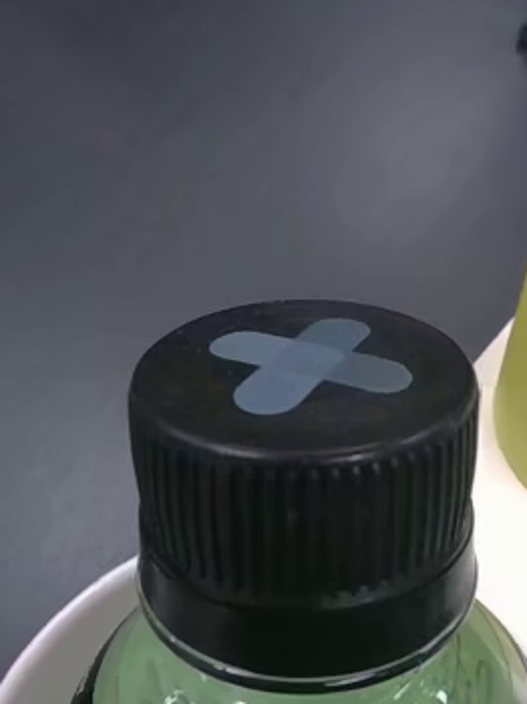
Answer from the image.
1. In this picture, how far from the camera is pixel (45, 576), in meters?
1.26 m
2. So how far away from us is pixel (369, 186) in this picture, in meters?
1.50 m
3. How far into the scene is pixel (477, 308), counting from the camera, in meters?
1.40 m
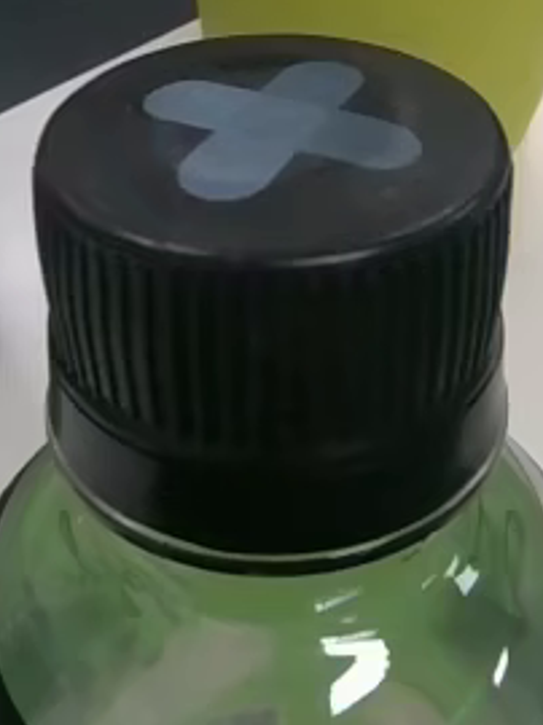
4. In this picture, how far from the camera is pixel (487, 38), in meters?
0.39 m
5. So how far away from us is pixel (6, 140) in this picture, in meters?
0.47 m
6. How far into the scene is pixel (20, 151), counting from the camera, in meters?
0.47 m
